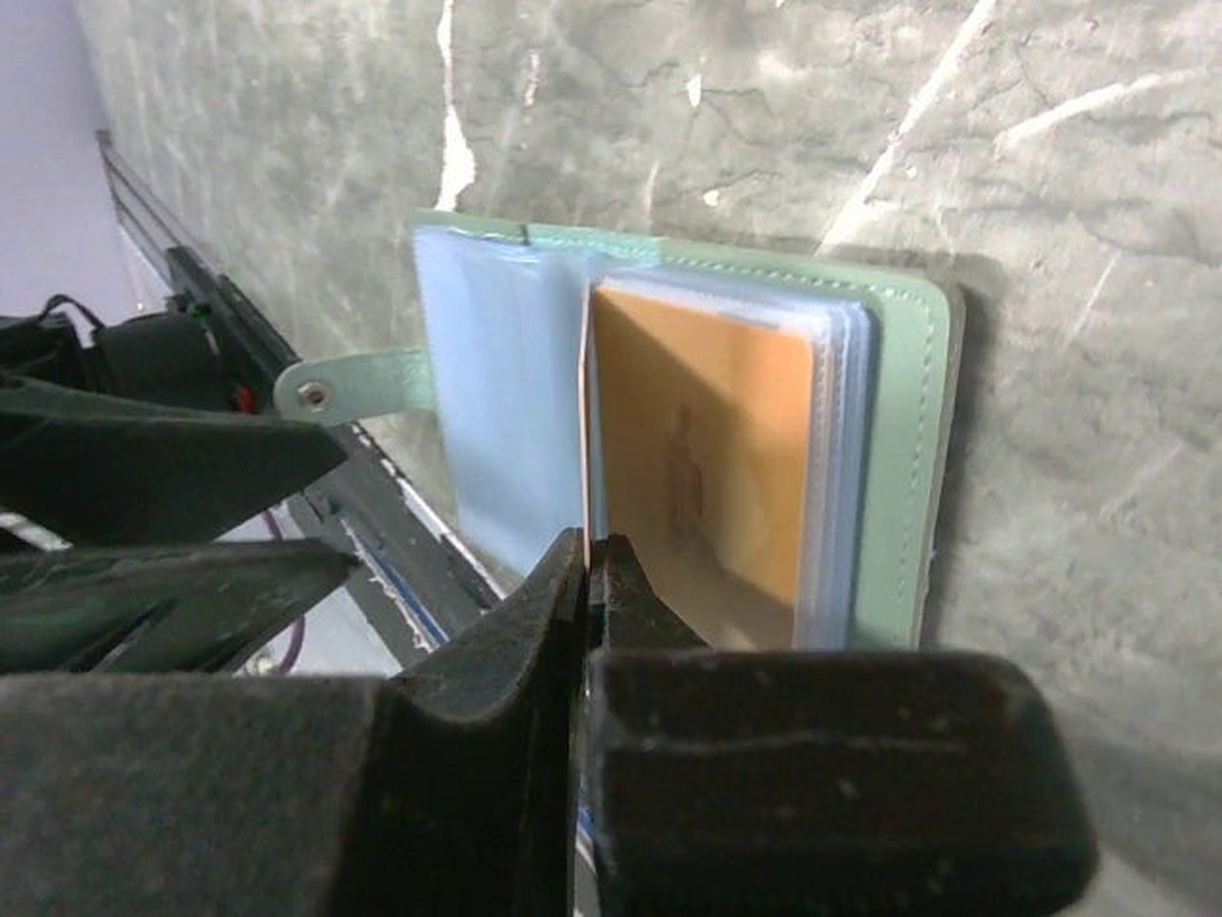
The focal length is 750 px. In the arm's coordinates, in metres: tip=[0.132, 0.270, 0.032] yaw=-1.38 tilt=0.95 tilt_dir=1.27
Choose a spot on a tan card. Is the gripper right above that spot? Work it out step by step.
Tan card: at (701, 392)
Where the gripper would land: (654, 517)
Gap right in the image ≈ 0.011 m
Gap up in the image ≈ 0.032 m
Image right, in the arm's axes = (cos(yaw), sin(yaw)) = (cos(-1.38), sin(-1.38)) = (0.190, -0.982)
Image up, in the arm's axes = (-sin(yaw), cos(yaw)) = (0.982, 0.190)
Move = gap right × image right + gap up × image up = 0.011 × (0.190, -0.982) + 0.032 × (0.982, 0.190) = (0.034, -0.005) m
Target = tip + move = (0.132, 0.270) + (0.034, -0.005) = (0.166, 0.265) m
Length of the move = √(0.034² + (-0.005)²) = 0.034 m
Lined up (within 0.02 m)? 0.034 ≥ 0.02, so no
